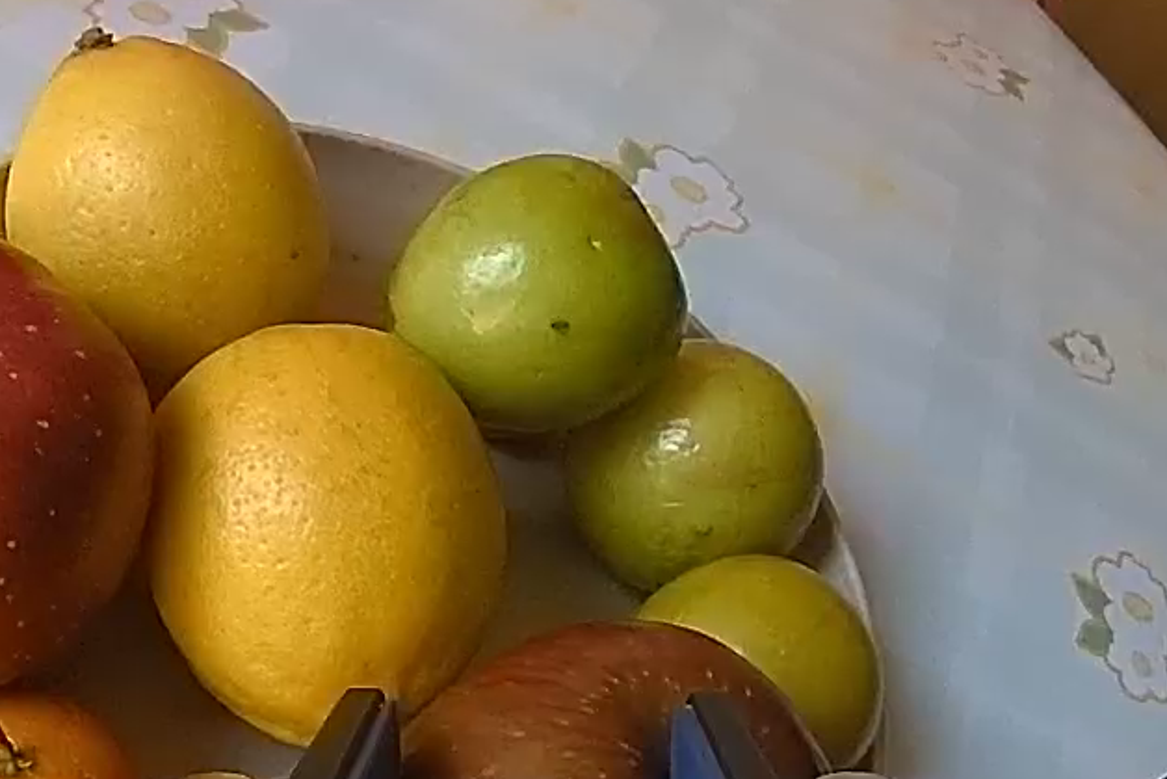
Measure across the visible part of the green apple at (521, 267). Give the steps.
True span ≈ 4.4 cm
Edges: (448, 190), (638, 389)
Span in pixels = √((638 − 448)² + (389 − 190)²) = 275 px
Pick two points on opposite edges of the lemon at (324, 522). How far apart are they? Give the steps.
True span ≈ 5.1 cm
Edges: (149, 579), (491, 469)
Span in pixels = √((491 − 149)² + (579 − 469)²) = 359 px
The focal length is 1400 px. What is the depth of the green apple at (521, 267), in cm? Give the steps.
Distance from the camera = focal length × true span ÷ span in pixels = 1400 × 4.4 ÷ 275 = 22.4 cm
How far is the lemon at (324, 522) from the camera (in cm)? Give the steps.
Distance from the camera = focal length × true span ÷ span in pixels = 1400 × 5.1 ÷ 359 = 19.9 cm
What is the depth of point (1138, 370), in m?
0.403
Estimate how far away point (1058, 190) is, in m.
0.458
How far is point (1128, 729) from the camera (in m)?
0.303
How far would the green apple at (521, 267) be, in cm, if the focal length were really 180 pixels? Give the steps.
Distance from the camera = focal length × true span ÷ span in pixels = 180 × 4.4 ÷ 275 = 2.9 cm
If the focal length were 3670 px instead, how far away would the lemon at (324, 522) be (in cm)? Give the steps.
Distance from the camera = focal length × true span ÷ span in pixels = 3670 × 5.1 ÷ 359 = 52.1 cm
